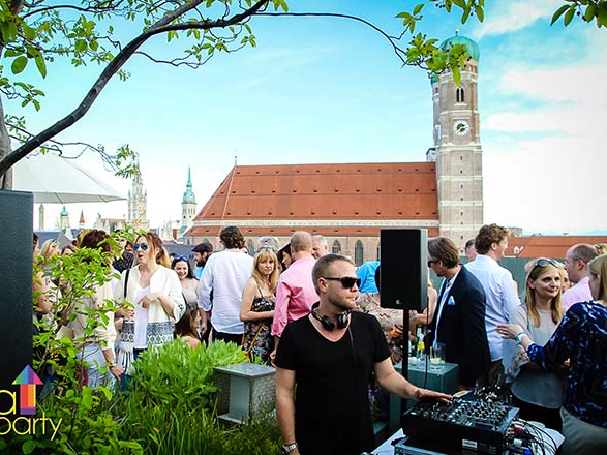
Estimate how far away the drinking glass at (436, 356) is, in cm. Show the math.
Edges: (435, 341), (436, 368)
Real size ≈ 20.7 cm
Size in the image = √((436 − 435)² + (368 − 341)²) = 27 px
Focal length ≈ 540 px
Depth = focal length × real size / size in the image = 540 × 20.7 / 27 = 414.0 cm
